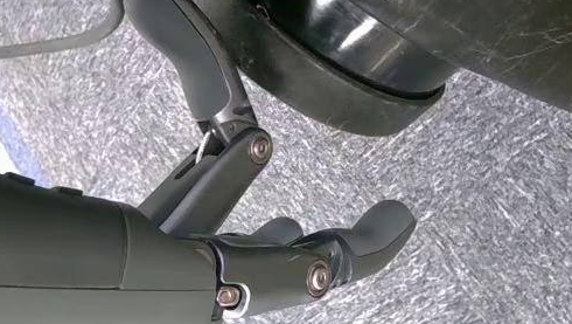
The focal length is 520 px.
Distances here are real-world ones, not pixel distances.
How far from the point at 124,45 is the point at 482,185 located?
0.358 meters

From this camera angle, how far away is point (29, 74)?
605 millimetres

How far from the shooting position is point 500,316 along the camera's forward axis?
38.4 centimetres

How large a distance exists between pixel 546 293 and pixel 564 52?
313 mm

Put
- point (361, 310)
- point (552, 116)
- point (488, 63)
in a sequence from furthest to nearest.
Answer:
point (361, 310), point (552, 116), point (488, 63)

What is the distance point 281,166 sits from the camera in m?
0.462

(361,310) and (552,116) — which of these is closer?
(552,116)

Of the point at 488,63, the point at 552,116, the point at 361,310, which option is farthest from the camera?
the point at 361,310

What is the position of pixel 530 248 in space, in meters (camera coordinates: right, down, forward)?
(0.167, 0.059, 0.365)

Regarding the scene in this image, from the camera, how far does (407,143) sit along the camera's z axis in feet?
1.307

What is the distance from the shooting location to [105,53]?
529 mm

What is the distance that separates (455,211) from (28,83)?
50.1 cm

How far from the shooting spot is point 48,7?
0.580 m

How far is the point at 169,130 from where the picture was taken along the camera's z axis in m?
0.497

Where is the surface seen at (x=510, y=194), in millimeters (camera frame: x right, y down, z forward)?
(155, 22, 366)

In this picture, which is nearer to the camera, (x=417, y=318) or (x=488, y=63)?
(x=488, y=63)

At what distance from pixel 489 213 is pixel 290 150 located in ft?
0.552

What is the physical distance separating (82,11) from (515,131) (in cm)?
44.9

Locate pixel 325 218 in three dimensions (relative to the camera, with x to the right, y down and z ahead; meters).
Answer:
(0.033, 0.047, 0.447)

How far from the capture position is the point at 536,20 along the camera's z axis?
91mm

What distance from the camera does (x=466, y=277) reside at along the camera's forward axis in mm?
392

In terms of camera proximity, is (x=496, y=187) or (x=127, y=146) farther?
(x=127, y=146)
